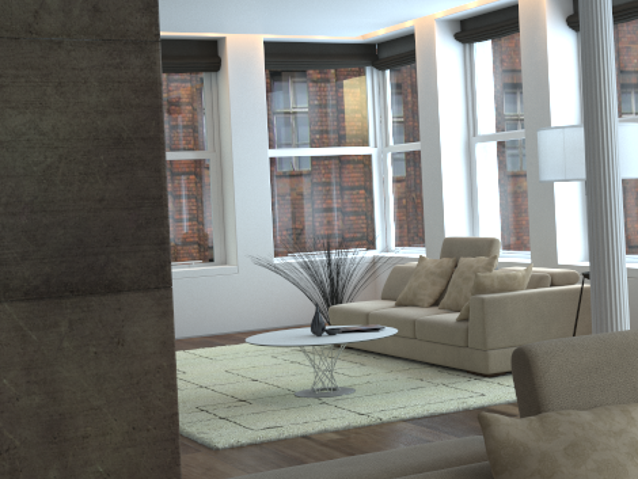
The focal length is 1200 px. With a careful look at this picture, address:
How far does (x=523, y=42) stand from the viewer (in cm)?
1020

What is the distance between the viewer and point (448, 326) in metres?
8.75

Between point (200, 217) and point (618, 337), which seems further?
point (200, 217)

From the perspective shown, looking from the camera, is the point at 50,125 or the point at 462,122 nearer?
the point at 50,125

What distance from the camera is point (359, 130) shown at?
13330 millimetres

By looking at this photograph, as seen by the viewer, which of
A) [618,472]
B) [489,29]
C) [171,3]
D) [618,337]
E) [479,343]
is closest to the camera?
[618,472]

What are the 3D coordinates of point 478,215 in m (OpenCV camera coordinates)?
(1.55, -0.24, 11.64)

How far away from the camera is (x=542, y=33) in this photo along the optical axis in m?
9.93

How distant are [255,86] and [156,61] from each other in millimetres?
7497

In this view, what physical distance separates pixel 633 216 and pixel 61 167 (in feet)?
19.2

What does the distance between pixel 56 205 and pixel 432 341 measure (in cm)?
465

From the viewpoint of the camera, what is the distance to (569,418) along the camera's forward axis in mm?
2843

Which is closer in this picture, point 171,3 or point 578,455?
point 578,455

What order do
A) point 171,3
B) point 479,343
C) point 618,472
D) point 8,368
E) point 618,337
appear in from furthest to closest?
point 171,3 > point 479,343 > point 8,368 > point 618,337 > point 618,472

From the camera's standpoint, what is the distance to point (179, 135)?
12493 mm

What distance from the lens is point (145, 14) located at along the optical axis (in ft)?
16.3

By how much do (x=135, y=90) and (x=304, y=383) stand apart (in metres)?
4.08

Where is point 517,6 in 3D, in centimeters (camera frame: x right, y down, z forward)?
(180, -212, 1073)

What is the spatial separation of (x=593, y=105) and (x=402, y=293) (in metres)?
4.68

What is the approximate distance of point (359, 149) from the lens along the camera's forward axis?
1328cm

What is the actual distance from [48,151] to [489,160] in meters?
7.14

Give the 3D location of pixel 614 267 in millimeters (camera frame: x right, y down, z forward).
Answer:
(1392, 137, 5590)

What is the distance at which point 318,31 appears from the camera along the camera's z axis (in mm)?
12149
